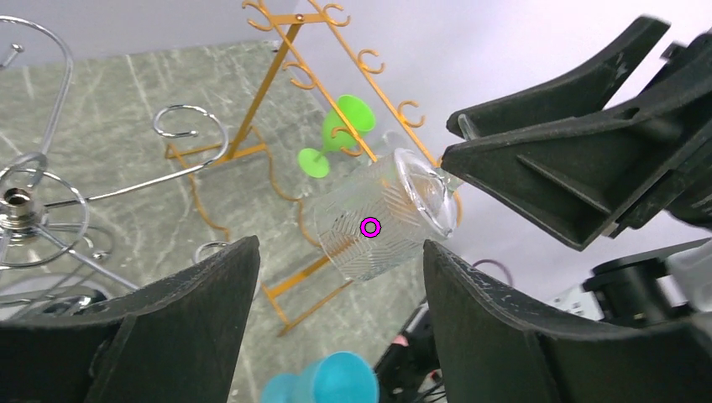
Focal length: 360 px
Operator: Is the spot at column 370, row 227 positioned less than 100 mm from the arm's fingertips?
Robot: Yep
